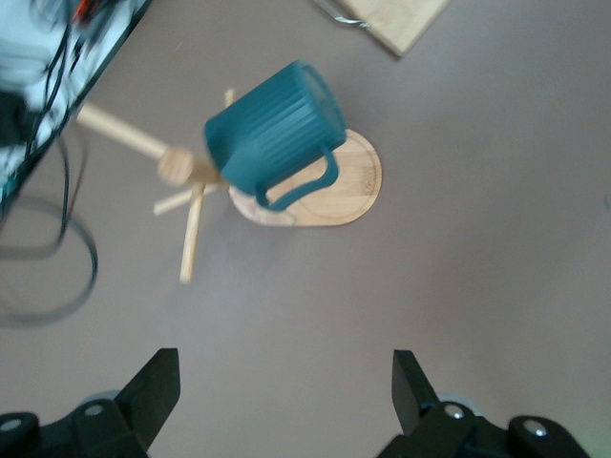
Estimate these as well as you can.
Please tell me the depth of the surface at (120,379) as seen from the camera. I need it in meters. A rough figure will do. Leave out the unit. 0.58
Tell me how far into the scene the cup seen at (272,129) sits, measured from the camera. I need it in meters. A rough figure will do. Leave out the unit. 0.29
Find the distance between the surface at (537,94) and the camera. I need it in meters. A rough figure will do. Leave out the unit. 0.52
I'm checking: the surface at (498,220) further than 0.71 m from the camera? Nope
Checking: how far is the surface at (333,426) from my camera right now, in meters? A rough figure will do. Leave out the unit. 0.58
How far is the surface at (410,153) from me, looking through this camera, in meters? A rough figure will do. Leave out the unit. 0.53
